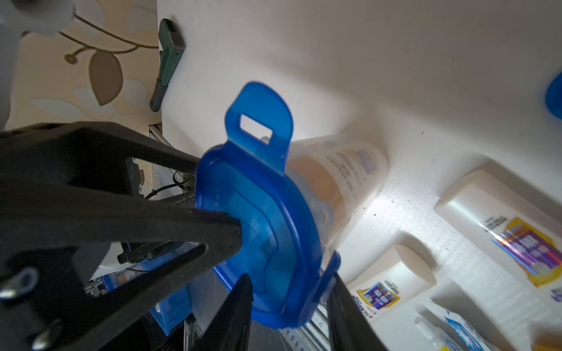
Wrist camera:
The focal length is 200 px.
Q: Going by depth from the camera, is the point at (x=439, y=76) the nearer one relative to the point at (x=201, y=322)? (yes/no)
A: Yes.
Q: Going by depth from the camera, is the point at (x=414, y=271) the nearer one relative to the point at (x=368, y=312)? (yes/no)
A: Yes.
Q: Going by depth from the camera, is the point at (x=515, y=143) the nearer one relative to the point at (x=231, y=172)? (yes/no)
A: No.
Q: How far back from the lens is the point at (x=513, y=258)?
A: 4.8 inches.
